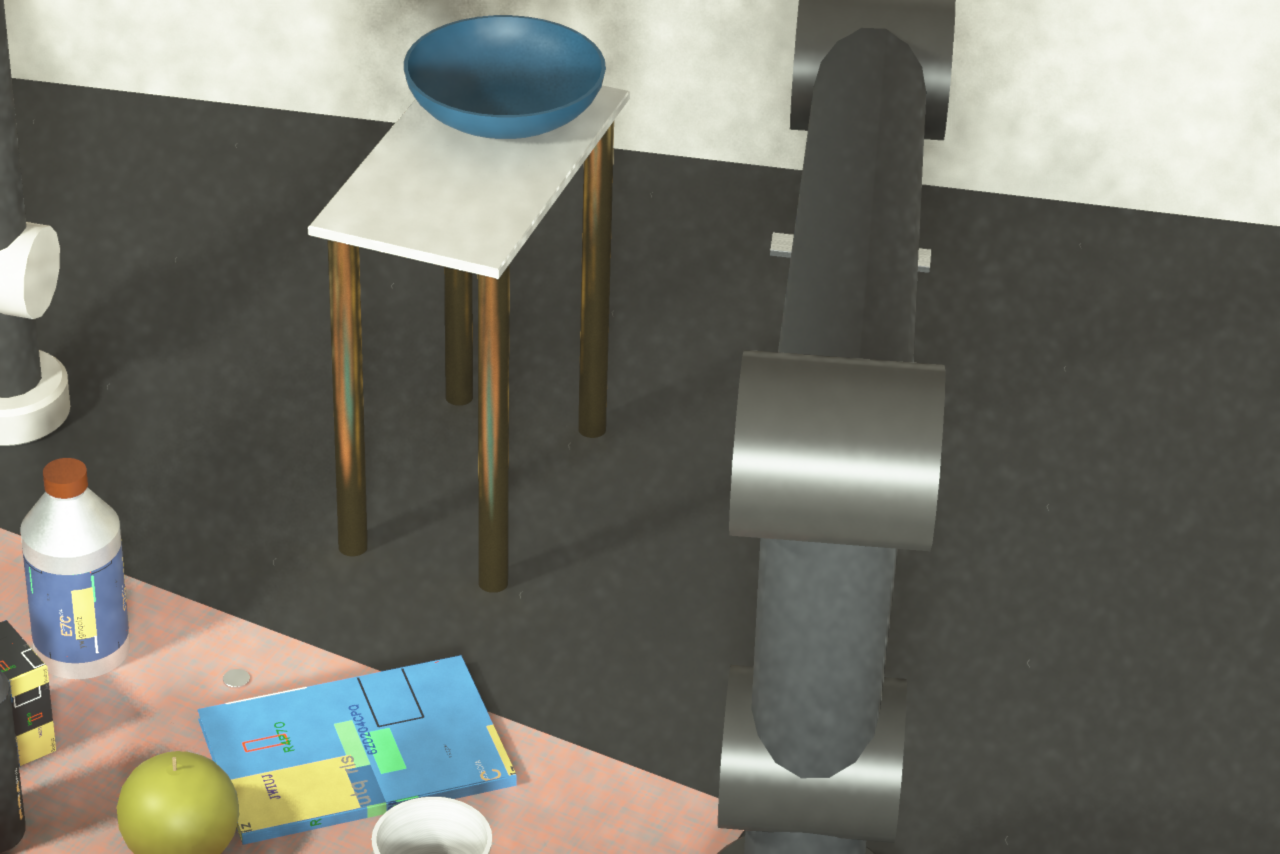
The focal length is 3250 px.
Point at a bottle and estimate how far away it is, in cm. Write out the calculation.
Location: (75, 576)
Endpoints: (25, 573), (122, 563)
Size in the image = √((122 − 25)² + (573 − 563)²) = 98 px
Physical size ≈ 6.7 cm
Distance from the camera = focal length × physical size / size in the image = 3250 × 6.7 / 98 = 222.2 cm
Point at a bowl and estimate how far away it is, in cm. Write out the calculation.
Location: (504, 75)
Endpoints: (405, 77), (603, 77)
Size in the image = 603 − 405 = 198 px
Physical size ≈ 14.5 cm
Distance from the camera = focal length × physical size / size in the image = 3250 × 14.5 / 198 = 238.0 cm
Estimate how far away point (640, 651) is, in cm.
237.2
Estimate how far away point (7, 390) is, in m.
2.54
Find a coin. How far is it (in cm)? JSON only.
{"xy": [236, 678], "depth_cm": 233.1}
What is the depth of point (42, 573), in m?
2.28
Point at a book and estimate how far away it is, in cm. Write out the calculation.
Location: (355, 748)
Endpoints: (228, 775), (489, 718)
Size in the image = √((489 − 228)² + (775 − 718)²) = 267 px
Physical size ≈ 18.8 cm
Distance from the camera = focal length × physical size / size in the image = 3250 × 18.8 / 267 = 228.8 cm
